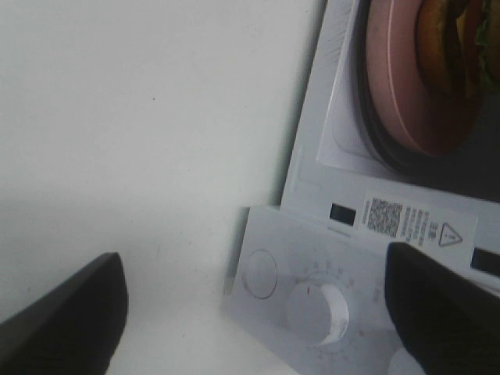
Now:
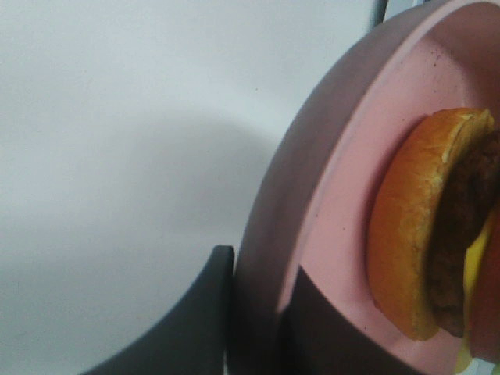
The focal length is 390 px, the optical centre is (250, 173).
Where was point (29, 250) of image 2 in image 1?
out of view
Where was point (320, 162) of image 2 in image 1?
moved
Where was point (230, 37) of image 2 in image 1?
[116, 38]
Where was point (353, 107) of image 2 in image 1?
moved
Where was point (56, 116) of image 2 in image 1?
out of view
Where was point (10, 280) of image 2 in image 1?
out of view
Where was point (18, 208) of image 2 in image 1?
out of view
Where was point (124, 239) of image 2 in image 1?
out of view
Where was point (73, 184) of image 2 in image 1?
out of view
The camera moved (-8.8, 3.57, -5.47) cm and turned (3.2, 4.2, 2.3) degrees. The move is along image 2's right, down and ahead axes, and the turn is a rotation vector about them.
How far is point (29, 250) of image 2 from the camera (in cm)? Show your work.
Same point in image 1: out of view, so can't triangulate
Depth by eye ~ 21.7 cm
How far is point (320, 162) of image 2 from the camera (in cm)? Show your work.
Same point in image 1: it moved, so can't triangulate
Depth by eye ~ 8.1 cm
